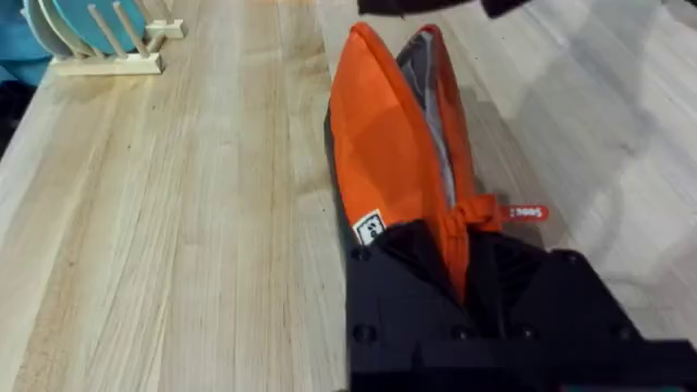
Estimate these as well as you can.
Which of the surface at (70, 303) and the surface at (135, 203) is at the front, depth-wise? the surface at (70, 303)
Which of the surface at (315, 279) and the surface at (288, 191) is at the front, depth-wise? the surface at (315, 279)
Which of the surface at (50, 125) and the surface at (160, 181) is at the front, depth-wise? the surface at (160, 181)
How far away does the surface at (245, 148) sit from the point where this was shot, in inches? 13.6 inches
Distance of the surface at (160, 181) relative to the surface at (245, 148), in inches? 2.9 inches
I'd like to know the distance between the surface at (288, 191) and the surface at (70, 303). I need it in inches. 6.6 inches
